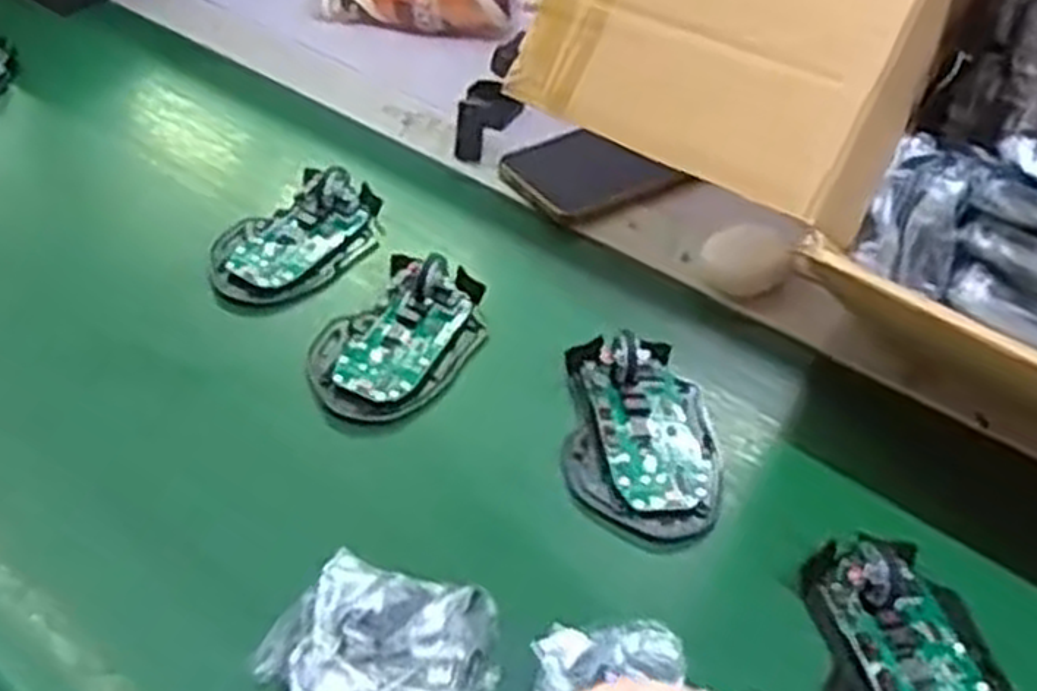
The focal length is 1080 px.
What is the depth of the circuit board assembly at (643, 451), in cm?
52.4
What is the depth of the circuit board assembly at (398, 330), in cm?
57.2
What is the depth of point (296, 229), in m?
0.621
